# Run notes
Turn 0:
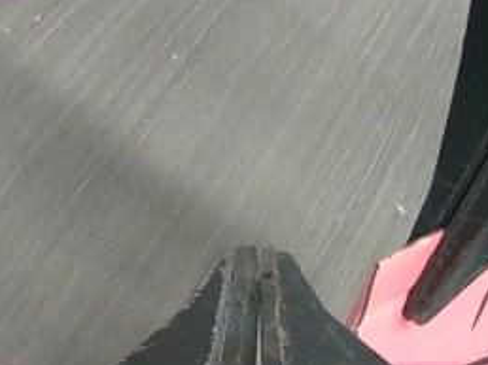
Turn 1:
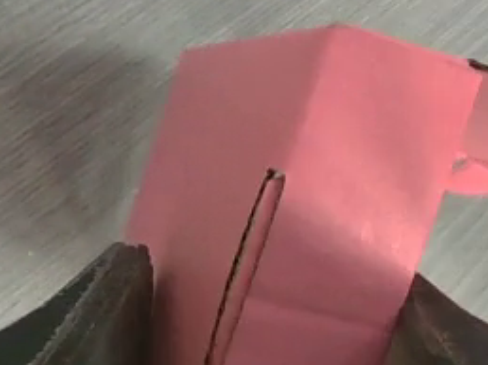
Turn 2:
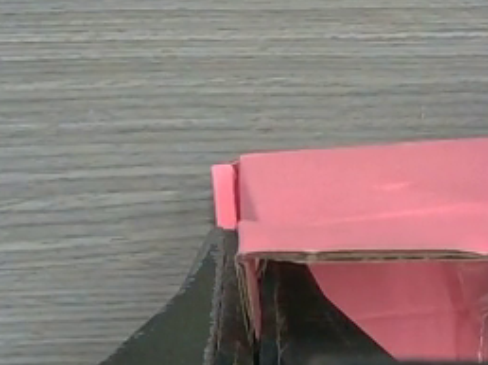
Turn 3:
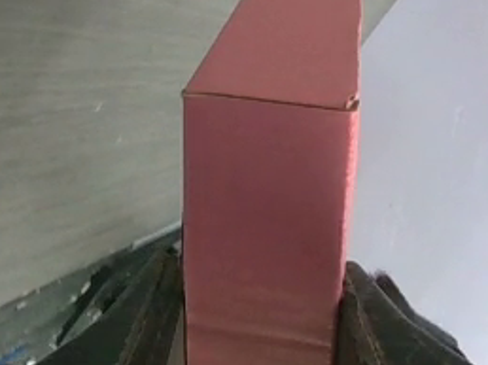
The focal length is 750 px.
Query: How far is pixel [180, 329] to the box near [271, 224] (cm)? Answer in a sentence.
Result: They're about 2 centimetres apart.
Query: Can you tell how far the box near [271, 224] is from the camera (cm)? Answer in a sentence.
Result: It's roughly 11 centimetres from the lens.
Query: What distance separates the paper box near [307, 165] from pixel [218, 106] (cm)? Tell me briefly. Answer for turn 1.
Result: Looks like 5 centimetres.
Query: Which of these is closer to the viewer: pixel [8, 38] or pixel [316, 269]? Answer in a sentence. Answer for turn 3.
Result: The nearer one is pixel [316, 269].
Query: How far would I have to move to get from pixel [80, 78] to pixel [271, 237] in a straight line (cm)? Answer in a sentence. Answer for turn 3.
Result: It comes to 18 centimetres.
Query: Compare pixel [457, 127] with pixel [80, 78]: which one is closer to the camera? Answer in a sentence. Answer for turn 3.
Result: It looks like pixel [80, 78] is nearer.
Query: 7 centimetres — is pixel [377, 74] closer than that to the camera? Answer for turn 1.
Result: nope
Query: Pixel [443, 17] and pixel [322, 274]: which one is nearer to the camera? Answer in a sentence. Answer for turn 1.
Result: Pretty sure it's pixel [322, 274].
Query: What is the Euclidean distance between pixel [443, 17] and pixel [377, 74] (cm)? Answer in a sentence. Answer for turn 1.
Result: That's roughly 25 centimetres.
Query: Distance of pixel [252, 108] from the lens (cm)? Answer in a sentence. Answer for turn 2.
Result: I'd say 22 centimetres.
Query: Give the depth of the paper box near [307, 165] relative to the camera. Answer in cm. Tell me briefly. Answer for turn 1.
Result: Approximately 10 centimetres.
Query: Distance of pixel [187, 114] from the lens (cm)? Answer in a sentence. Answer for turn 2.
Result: It's roughly 22 centimetres from the lens.
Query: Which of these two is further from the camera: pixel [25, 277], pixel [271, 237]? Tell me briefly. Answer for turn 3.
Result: Pixel [25, 277].
